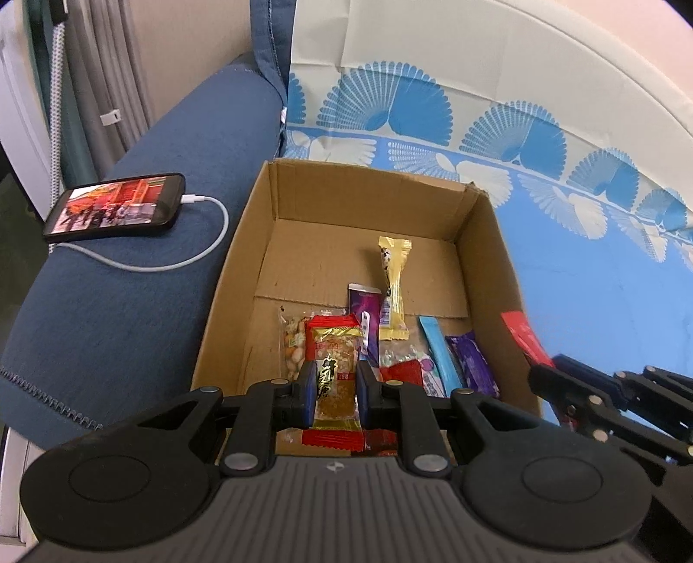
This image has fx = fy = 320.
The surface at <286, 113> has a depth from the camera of 54.2 cm.
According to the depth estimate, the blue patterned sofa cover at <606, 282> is 46.3 cm from the camera.
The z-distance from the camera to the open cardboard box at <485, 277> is 35.0 cm.
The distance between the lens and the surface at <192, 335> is 25.4 cm.
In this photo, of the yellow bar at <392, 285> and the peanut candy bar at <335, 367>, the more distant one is the yellow bar.
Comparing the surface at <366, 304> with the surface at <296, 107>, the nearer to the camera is the surface at <366, 304>.
